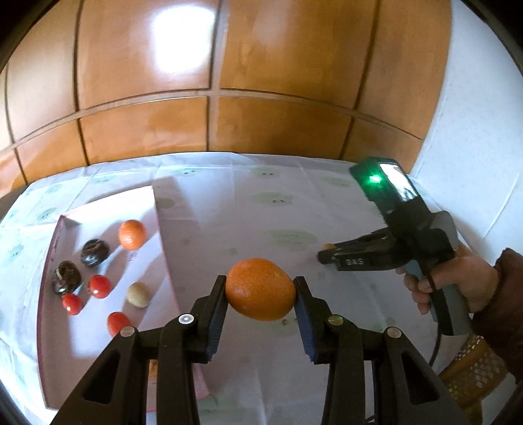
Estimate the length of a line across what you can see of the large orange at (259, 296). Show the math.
True size: about 3.3 cm
Endpoints: (256, 320), (265, 259)
Size in pixels = sqrt((265 - 256)^2 + (320 - 259)^2) = 62 px
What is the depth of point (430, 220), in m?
0.133
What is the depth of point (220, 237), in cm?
27.0
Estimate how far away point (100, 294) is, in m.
0.158
